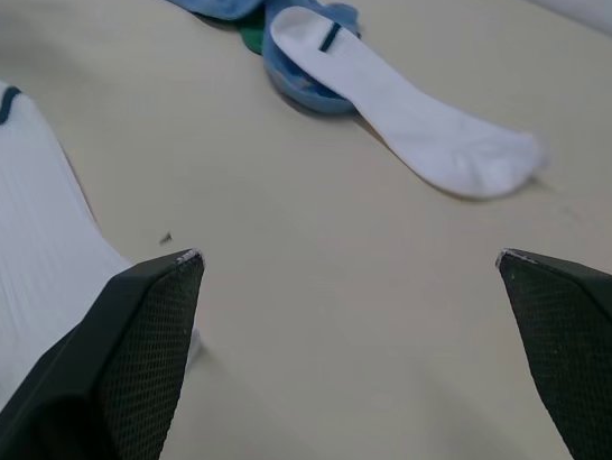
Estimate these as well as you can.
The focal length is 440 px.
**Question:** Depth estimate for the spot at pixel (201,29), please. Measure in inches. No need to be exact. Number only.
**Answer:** 15

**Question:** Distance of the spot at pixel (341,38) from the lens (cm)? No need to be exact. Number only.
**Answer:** 36

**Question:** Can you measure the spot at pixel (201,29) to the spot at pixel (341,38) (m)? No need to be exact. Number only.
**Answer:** 0.13

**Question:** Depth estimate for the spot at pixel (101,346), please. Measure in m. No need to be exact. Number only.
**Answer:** 0.06

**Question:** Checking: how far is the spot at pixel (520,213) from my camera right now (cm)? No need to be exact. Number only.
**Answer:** 27

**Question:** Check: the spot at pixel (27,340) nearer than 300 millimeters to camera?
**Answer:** Yes.

